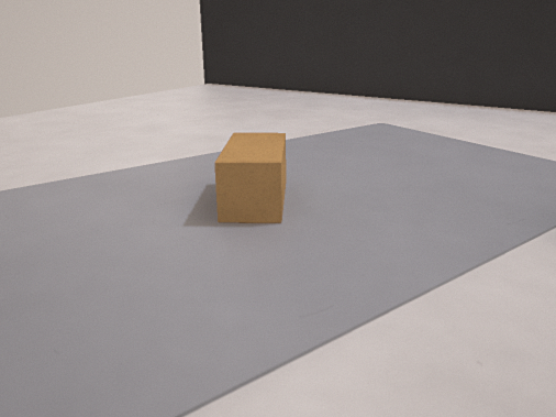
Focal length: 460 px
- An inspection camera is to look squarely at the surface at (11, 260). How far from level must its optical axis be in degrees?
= 90
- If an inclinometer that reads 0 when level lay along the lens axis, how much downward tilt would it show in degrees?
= 22
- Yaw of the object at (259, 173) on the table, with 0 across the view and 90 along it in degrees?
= 87
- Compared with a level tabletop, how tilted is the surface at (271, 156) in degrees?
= 1
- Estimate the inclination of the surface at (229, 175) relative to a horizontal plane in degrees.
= 90
